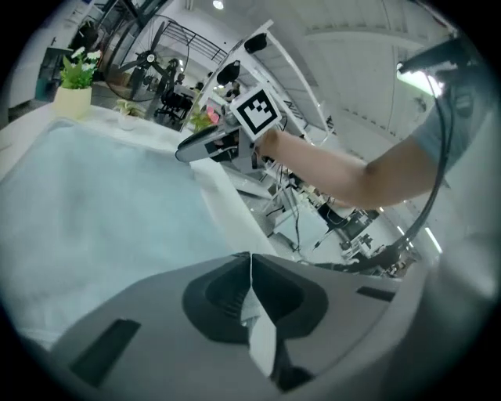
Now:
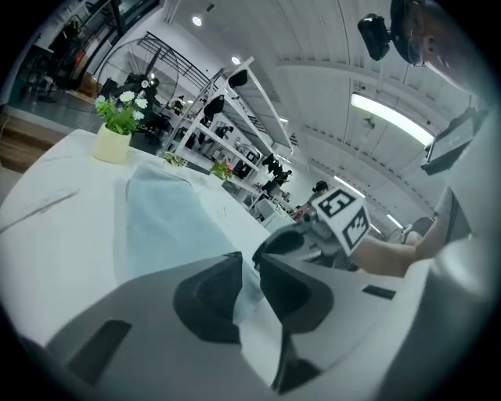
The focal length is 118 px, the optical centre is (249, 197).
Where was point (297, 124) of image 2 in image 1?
[334, 105]
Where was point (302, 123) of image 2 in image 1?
[340, 105]
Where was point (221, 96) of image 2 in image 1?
[237, 62]
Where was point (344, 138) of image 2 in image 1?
[388, 125]
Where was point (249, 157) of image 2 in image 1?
hidden
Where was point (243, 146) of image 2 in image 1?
hidden
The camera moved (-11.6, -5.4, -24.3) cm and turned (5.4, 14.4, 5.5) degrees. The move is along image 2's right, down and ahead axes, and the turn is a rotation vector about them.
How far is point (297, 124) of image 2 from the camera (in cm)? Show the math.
Match in image 1: (334, 105)
Lens distortion: too large to triangulate
Depth ≈ 278.4 cm
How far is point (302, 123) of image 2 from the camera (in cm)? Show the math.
Match in image 1: (340, 105)
Lens distortion: too large to triangulate
Depth ≈ 283.7 cm
